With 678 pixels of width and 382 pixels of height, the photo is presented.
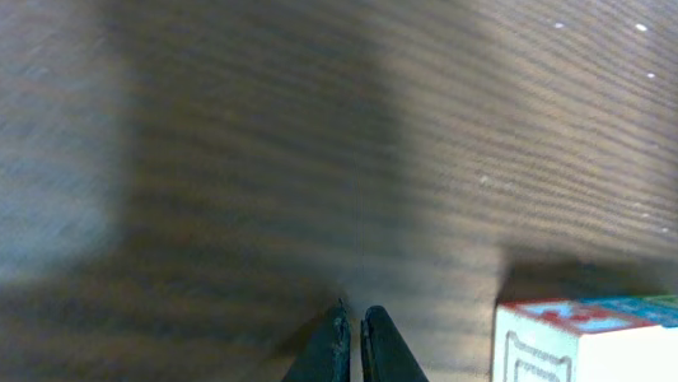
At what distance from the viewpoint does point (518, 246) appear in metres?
0.124

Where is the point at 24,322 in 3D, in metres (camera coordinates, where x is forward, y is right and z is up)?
(0.076, -0.056, -0.024)

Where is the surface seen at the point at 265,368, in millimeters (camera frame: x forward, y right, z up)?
(94, -16, -40)

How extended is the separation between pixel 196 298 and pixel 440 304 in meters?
0.063

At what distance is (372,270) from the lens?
0.341 ft

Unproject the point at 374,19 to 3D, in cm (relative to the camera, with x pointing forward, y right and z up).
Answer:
(10.3, 0.9, 4.3)

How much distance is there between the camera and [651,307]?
0.127 meters

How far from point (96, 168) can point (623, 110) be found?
0.164 metres

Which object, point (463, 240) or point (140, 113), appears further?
point (463, 240)

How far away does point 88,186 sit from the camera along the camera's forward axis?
0.261ft

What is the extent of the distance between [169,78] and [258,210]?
33 millimetres

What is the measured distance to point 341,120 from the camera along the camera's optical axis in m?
0.100

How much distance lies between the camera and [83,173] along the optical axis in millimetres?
79

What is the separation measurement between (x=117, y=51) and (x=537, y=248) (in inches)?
4.86

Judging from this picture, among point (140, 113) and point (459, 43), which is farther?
point (459, 43)

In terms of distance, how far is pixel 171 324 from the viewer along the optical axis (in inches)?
3.37

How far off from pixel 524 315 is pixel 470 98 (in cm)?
6.2

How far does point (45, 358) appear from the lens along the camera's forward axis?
7.7 cm

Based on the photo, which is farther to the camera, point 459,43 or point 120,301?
point 459,43

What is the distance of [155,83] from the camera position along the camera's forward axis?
0.276 feet
